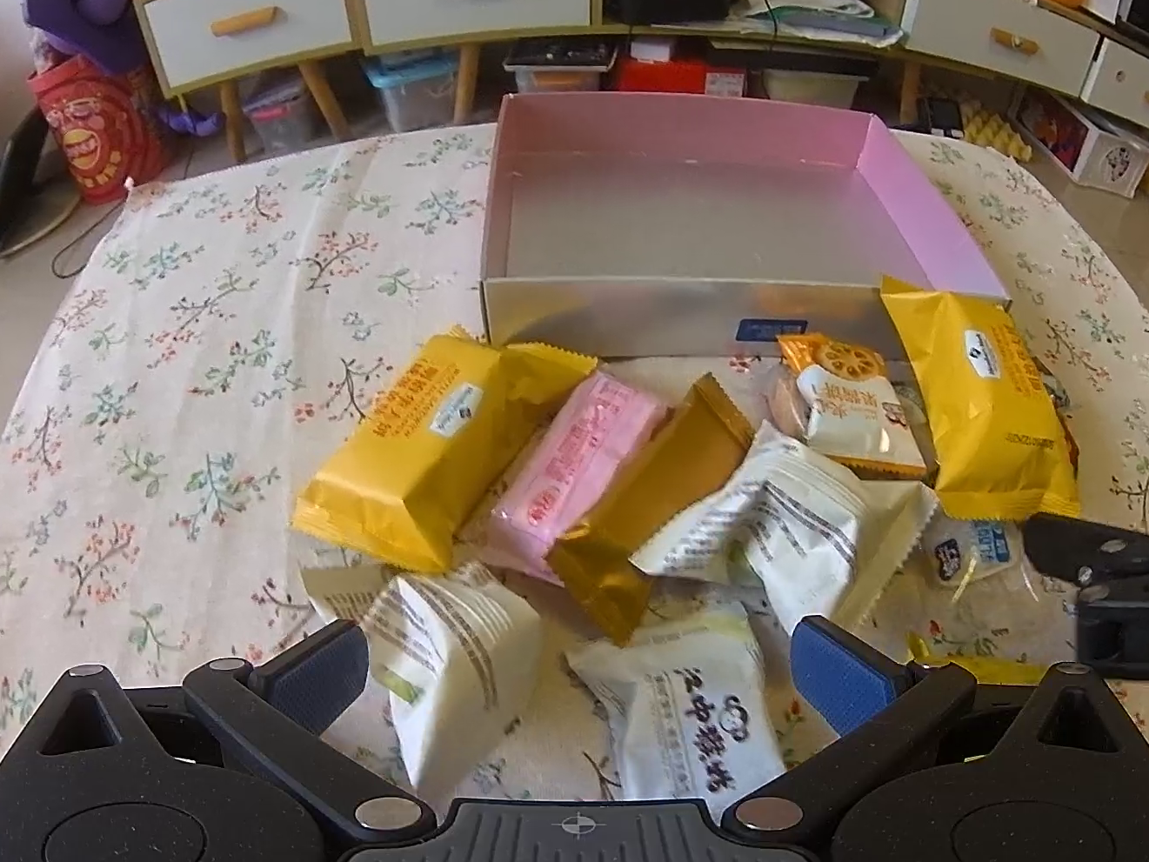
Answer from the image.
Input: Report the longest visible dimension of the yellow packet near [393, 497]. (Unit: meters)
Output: Based on the photo, the length of the yellow packet near [393, 497] is estimated at 0.092 meters.
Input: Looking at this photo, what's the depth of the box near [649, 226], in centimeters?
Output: The box near [649, 226] is at a depth of 34.8 centimeters.
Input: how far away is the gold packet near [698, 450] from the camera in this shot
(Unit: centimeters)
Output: Seen from the camera, the gold packet near [698, 450] lies at a depth of 23.9 centimeters.
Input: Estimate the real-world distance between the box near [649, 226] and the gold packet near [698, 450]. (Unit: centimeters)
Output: From the box near [649, 226] to the gold packet near [698, 450] it is 16.9 centimeters.
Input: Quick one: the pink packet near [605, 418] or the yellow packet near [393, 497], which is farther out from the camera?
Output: Out of the yellow packet near [393, 497] and the pink packet near [605, 418], the one further from the camera is the pink packet.
